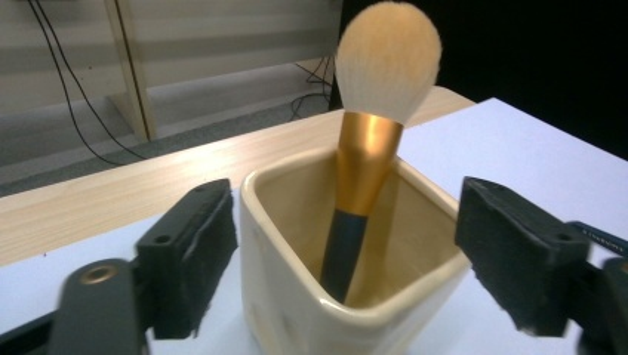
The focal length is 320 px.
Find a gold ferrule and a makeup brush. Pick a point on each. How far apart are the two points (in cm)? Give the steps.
Gold ferrule: at (372, 132), depth ~ 14.2 cm
Makeup brush: at (388, 48), depth ~ 13.1 cm
Offset across the image ~ 3.3 cm
Depth offset = 14.2 - 13.1 = 1.1 cm
Total distance = sqrt(offset across the image**2 + depth offset**2) = sqrt(3.3**2 + 1.1**2) = 3.5 cm
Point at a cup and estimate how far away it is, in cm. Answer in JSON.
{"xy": [412, 264], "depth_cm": 16.6}
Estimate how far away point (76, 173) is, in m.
1.155
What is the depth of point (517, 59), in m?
0.896
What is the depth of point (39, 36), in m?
0.930
